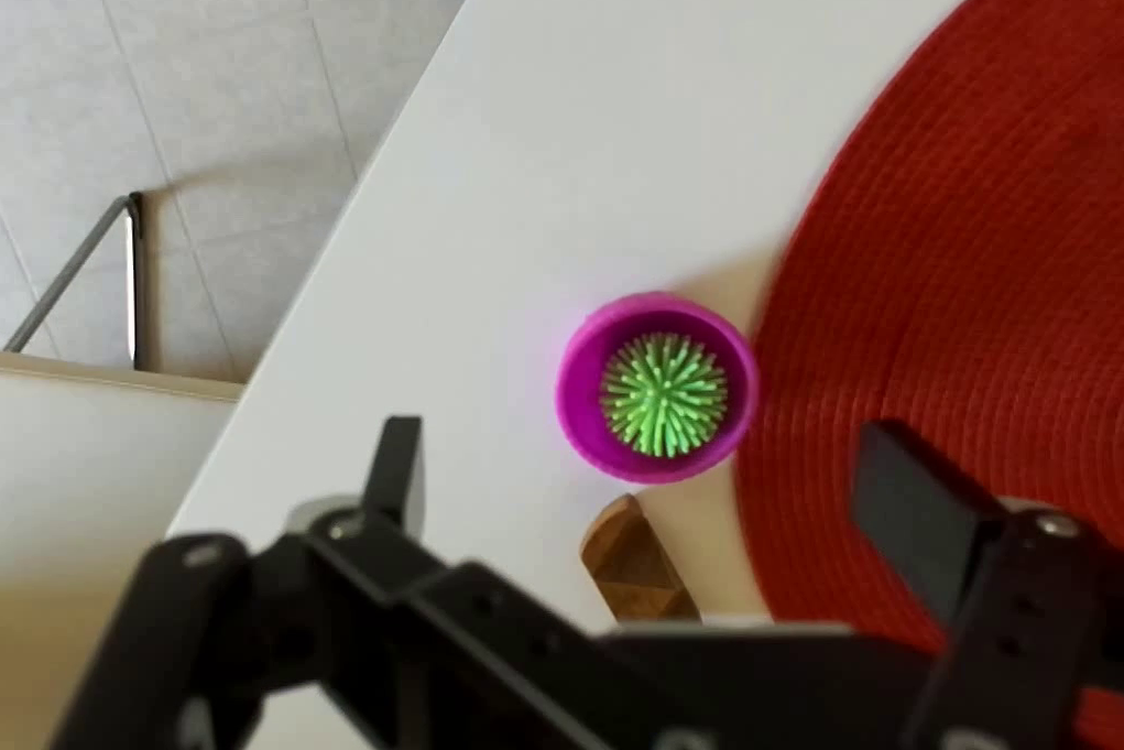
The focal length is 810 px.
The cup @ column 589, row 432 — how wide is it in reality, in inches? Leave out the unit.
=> 2.3
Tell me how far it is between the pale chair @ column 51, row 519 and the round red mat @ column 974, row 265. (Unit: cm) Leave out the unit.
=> 61.9
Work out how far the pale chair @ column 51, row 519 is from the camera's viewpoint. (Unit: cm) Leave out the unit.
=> 60.9
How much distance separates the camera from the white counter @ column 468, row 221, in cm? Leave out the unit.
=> 25.3
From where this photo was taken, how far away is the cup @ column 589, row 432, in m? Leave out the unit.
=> 0.246
